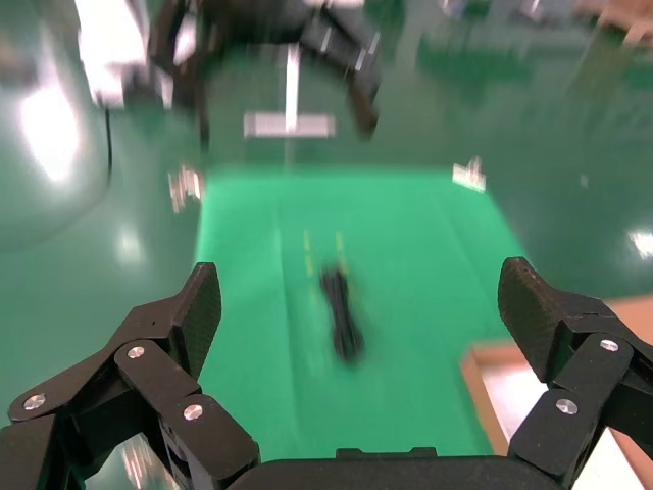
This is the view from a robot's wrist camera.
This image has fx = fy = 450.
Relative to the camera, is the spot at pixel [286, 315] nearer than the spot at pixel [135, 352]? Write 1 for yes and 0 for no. 0
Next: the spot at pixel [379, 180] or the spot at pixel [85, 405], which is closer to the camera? It's the spot at pixel [85, 405].
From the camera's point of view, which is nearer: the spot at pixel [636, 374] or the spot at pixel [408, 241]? Looks like the spot at pixel [636, 374].
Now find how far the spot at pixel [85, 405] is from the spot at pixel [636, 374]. approx 4.7 inches
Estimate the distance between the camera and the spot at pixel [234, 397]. 22.1 inches.
